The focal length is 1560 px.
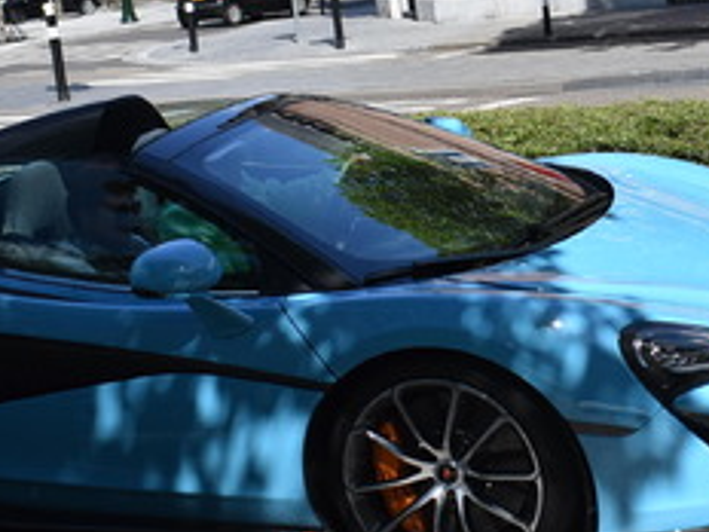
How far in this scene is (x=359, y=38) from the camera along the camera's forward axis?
91.6 ft

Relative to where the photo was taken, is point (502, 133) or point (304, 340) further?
point (502, 133)

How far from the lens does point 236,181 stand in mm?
4775

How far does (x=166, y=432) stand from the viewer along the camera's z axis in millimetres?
4536

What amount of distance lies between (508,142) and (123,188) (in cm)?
462

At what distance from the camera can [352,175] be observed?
5052 mm

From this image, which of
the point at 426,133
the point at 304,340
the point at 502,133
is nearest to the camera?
the point at 304,340

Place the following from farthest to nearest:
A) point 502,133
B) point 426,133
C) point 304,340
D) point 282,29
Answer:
point 282,29 → point 502,133 → point 426,133 → point 304,340

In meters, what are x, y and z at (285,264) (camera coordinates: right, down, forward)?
(-0.19, -0.01, 4.50)

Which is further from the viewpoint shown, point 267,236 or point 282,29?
point 282,29

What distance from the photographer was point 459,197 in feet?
16.6

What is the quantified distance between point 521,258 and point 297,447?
0.84m

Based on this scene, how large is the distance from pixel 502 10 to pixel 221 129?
77.3 feet

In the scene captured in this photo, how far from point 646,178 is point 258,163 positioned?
5.01 ft

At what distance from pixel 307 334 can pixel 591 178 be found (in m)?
1.64

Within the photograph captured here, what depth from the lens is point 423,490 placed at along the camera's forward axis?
4.35 m

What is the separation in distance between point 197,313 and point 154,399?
0.28 m

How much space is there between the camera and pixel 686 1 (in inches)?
1043

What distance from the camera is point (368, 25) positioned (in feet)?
100

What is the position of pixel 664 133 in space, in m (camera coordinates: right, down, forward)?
(1.71, -0.73, 8.51)

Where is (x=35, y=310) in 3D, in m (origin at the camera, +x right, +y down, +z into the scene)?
(-0.91, 0.12, 4.69)

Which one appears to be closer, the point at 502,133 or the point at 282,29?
the point at 502,133

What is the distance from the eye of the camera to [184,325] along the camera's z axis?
448cm
